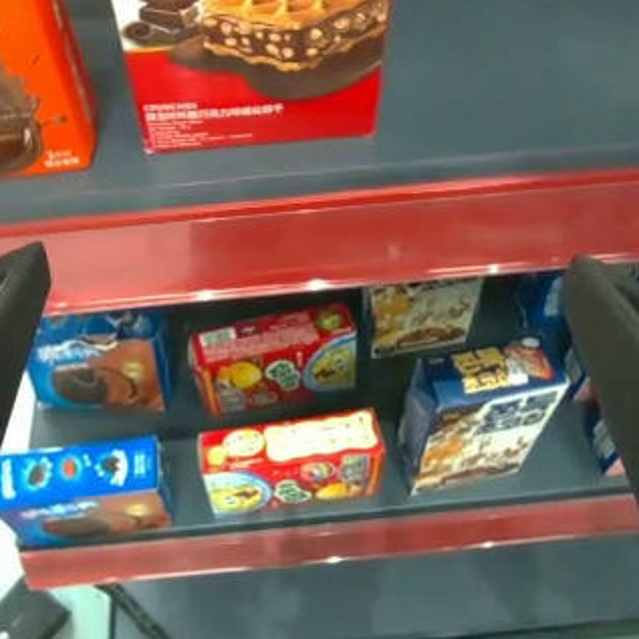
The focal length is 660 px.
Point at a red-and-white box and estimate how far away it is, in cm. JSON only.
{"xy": [254, 17], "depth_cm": 22.8}
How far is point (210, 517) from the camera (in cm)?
57.1
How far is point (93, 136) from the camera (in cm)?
27.1
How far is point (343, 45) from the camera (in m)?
0.239
